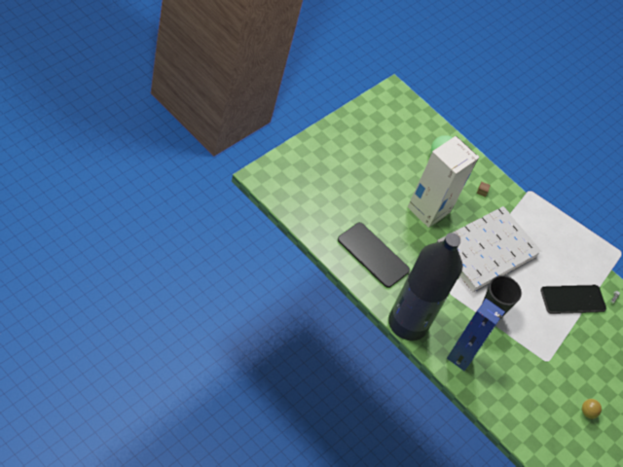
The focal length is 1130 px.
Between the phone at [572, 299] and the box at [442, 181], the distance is 0.4 m.
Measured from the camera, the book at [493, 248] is 2.5 m away.
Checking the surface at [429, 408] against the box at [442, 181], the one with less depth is the box at [442, 181].
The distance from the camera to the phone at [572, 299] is 2.4 m.
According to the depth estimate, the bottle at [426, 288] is 2.2 m from the camera.
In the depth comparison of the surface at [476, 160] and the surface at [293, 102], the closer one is the surface at [476, 160].
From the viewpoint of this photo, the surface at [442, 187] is 2.4 m away.
